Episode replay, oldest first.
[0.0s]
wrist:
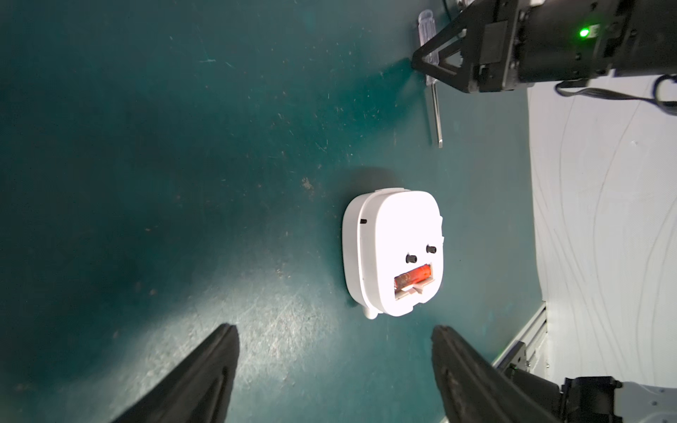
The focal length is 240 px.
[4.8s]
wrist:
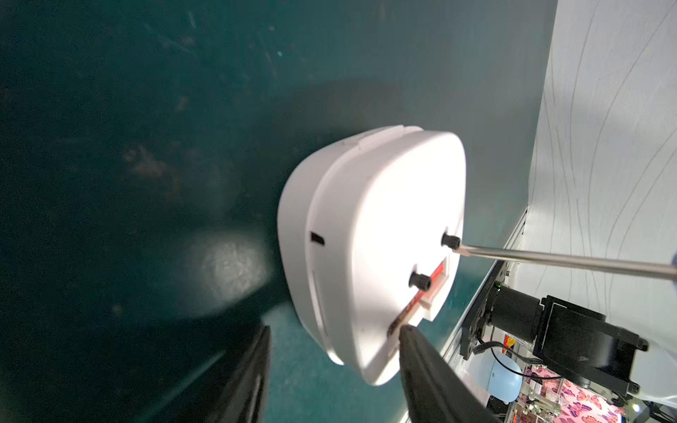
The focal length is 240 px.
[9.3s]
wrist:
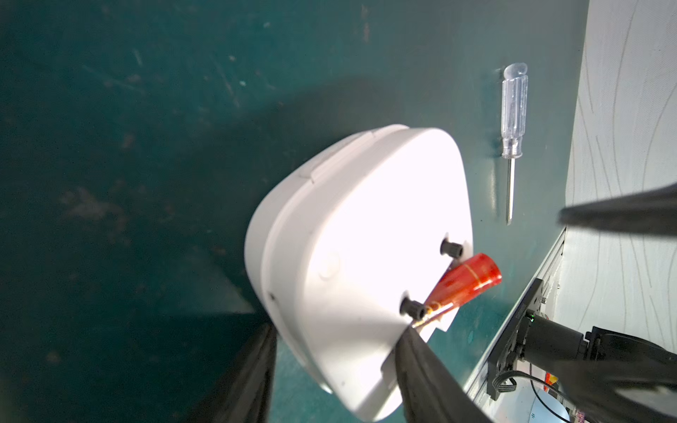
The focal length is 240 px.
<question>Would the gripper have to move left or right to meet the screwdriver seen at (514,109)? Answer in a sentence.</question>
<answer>Relative to the gripper, the screwdriver seen at (514,109) is on the right.</answer>
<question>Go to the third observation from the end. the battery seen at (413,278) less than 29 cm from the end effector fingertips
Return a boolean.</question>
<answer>true</answer>
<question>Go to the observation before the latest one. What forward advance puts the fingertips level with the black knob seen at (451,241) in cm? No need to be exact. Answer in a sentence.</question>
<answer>Ignoring sideways offset, the black knob seen at (451,241) is ahead of the fingertips along the gripper's axis by 3 cm.</answer>
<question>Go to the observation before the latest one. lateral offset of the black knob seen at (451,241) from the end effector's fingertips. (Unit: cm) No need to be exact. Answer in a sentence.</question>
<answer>Seen from the wrist camera, the black knob seen at (451,241) is offset from the fingertips by 5 cm right.</answer>
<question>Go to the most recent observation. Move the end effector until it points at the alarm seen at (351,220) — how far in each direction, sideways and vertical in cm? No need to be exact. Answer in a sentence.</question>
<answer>For a straight-on approach to the alarm seen at (351,220), shift the end effector 0 cm right and 5 cm up.</answer>
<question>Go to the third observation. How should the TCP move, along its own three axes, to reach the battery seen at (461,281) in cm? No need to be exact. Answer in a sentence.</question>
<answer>In gripper coordinates, the offset from the fingertips to the battery seen at (461,281) is 6 cm right, 1 cm up and 2 cm forward.</answer>
